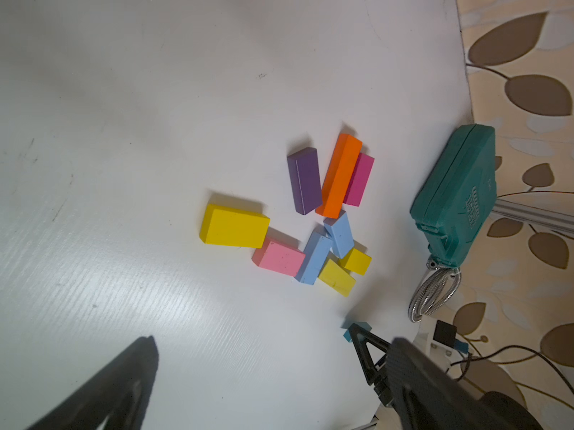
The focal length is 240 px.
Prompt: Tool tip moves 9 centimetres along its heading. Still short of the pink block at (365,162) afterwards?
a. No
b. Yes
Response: b. Yes

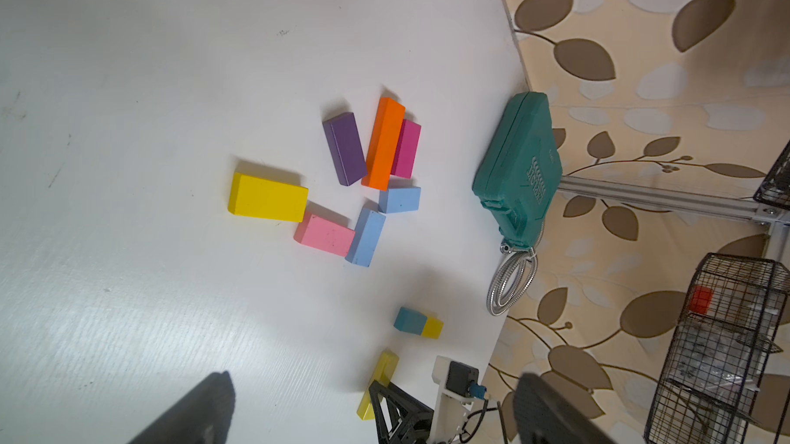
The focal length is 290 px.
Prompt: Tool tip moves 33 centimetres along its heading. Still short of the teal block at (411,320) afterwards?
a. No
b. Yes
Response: a. No

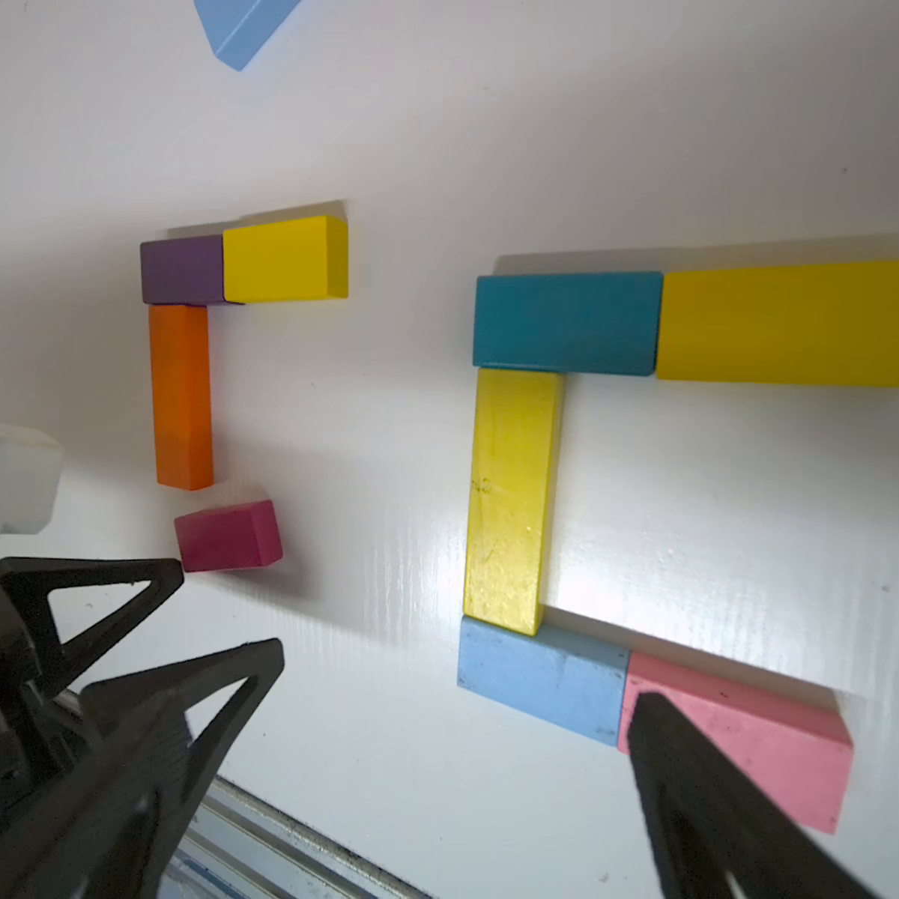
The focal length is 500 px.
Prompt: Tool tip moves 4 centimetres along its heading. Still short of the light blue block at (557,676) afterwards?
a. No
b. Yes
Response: b. Yes

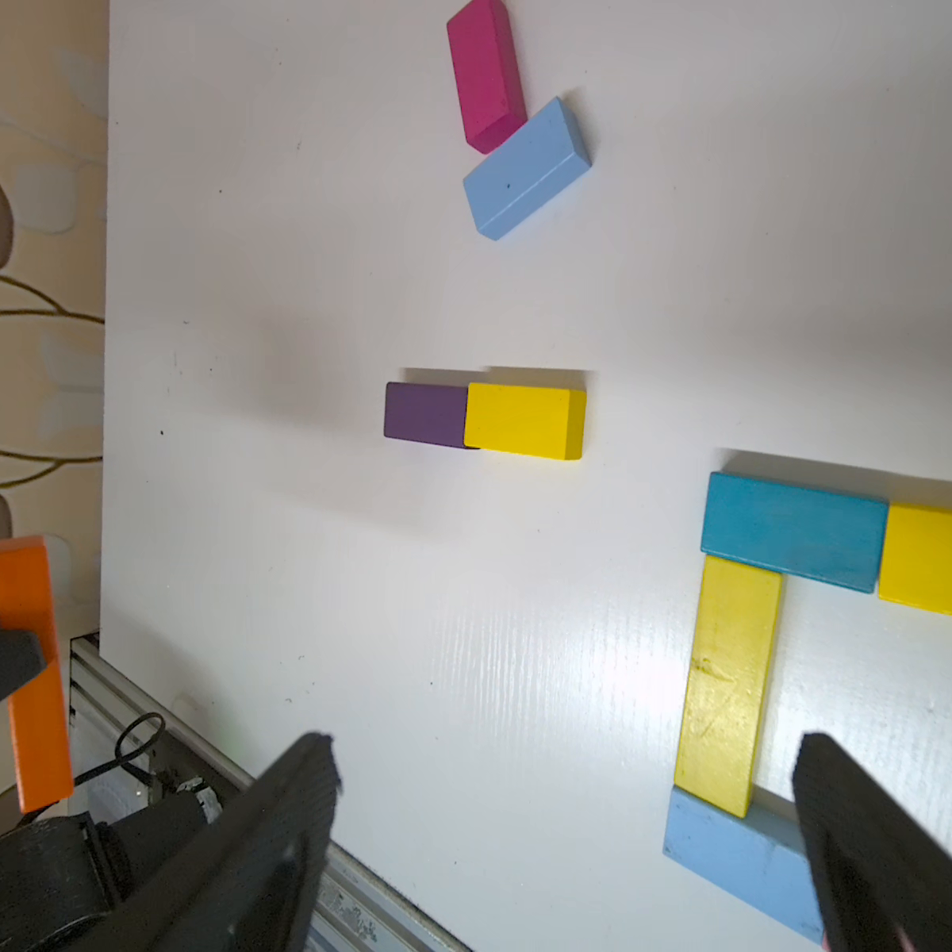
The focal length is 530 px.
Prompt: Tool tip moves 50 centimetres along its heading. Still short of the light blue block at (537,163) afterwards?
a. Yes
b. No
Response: b. No

